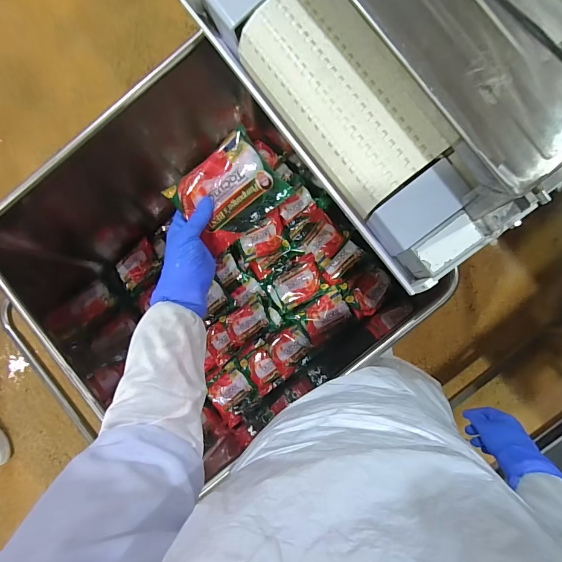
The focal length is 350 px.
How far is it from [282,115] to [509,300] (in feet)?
3.53

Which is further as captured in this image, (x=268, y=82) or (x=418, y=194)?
(x=268, y=82)

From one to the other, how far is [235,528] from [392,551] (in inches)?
3.13

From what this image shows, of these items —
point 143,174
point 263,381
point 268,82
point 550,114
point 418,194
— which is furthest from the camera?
point 143,174

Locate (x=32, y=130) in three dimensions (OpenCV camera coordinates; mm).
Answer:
(-1017, -607, 1488)

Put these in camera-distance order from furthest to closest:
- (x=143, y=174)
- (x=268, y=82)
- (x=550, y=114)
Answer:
(x=143, y=174) → (x=268, y=82) → (x=550, y=114)

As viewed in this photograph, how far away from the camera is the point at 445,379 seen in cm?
122.0

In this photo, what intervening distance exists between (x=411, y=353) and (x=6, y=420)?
1.62 metres

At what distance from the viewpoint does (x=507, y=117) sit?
1.188ft

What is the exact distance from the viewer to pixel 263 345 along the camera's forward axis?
1.03 meters

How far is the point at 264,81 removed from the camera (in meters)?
0.52

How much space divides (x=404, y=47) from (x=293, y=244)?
2.188 ft

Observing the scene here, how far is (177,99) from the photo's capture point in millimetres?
1068

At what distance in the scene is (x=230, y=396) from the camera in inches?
39.88

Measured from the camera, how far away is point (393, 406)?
1.390 ft

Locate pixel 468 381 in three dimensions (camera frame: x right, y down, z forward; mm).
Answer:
(640, 347, 1179)

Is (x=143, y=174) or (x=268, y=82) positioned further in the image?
(x=143, y=174)

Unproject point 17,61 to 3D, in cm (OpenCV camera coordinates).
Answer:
(-109.3, -90.3, 153.4)

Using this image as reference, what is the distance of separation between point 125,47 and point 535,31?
156.0 cm

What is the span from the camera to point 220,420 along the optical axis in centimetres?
101.4

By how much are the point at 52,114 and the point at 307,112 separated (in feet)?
4.76

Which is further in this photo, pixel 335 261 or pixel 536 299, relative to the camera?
pixel 536 299

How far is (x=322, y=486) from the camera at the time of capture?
8.27 inches
